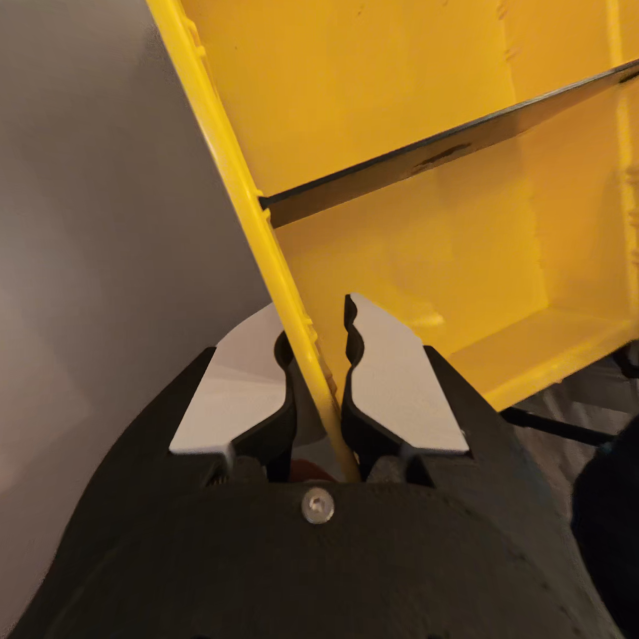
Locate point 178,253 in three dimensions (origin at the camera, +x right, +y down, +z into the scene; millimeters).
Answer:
(-76, -36, 145)

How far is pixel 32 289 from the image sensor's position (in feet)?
0.384

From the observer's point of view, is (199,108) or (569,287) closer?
(199,108)

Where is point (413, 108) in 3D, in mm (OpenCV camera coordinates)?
(57, -128, 162)

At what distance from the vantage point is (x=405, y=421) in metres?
0.068

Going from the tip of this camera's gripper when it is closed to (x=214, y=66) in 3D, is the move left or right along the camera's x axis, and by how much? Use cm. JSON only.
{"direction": "left", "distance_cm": 5.3}

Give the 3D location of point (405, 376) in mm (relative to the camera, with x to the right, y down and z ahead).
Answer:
(26, 17, 80)

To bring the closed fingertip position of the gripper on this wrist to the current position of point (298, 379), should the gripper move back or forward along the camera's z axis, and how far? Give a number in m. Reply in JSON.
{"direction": "forward", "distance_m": 0.035}

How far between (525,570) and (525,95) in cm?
24.5

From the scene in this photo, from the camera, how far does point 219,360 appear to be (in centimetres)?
8.6

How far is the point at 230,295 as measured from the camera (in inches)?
6.22

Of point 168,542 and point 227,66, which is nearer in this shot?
point 168,542

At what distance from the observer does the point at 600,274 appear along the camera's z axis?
0.582 ft

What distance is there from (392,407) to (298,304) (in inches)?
1.75

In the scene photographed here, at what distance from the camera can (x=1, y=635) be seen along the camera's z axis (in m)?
0.111

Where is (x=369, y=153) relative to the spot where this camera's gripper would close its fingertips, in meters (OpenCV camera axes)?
(0.030, -0.090, 0.019)

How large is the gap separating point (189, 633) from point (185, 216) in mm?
158

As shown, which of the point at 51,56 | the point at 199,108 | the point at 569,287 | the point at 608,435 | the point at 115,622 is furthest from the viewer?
the point at 608,435

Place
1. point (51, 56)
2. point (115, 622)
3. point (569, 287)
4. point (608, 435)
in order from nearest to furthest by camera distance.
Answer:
1. point (115, 622)
2. point (51, 56)
3. point (569, 287)
4. point (608, 435)

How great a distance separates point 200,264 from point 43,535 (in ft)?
0.462

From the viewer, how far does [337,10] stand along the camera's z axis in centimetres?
14.4

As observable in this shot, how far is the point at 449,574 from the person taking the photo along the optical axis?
0.135 feet

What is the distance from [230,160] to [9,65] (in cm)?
13.3

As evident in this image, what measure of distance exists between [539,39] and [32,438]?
334mm

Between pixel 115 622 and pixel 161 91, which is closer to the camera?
pixel 115 622

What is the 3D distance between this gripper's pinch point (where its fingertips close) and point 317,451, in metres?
0.110

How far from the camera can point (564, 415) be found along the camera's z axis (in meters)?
1.776
